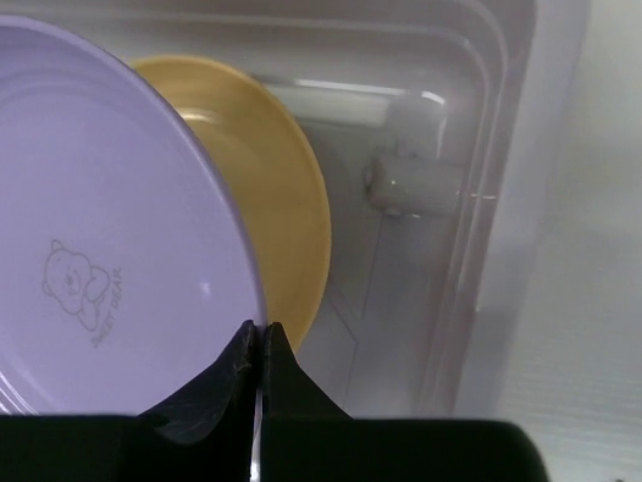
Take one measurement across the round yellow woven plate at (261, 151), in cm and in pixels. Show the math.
Real size ≈ 13.5 cm
Opposite edges: (195, 58), (322, 293)
Size in the image = √((322 - 195)² + (293 - 58)²) = 267 px
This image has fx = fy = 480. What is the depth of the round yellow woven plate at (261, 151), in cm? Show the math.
Distance from the camera = focal length · real size / size in the image = 480 · 13.5 / 267 = 24.3 cm
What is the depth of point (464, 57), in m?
0.229
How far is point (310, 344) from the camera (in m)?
0.297
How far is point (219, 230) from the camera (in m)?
0.160
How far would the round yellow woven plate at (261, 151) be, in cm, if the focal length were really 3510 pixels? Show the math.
Distance from the camera = focal length · real size / size in the image = 3510 · 13.5 / 267 = 177.5 cm
